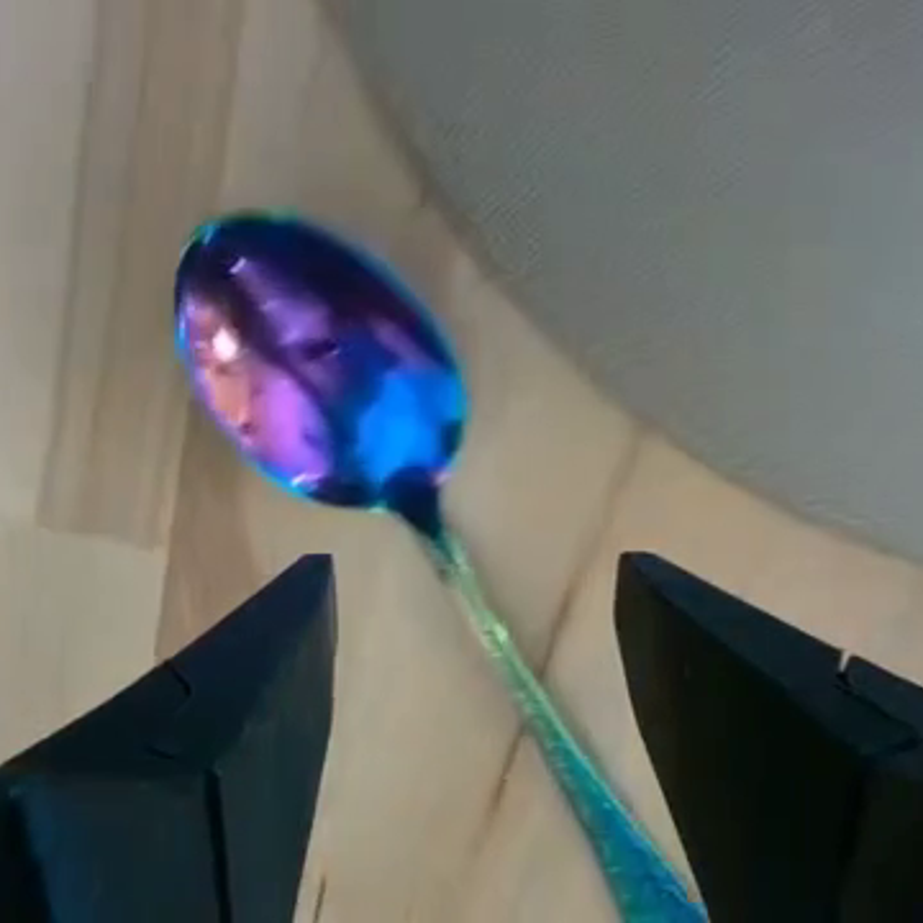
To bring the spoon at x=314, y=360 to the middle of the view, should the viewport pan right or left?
left
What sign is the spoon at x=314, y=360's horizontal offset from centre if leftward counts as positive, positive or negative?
positive
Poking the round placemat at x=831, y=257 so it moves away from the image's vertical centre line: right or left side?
left
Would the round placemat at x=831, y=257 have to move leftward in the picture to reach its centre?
yes
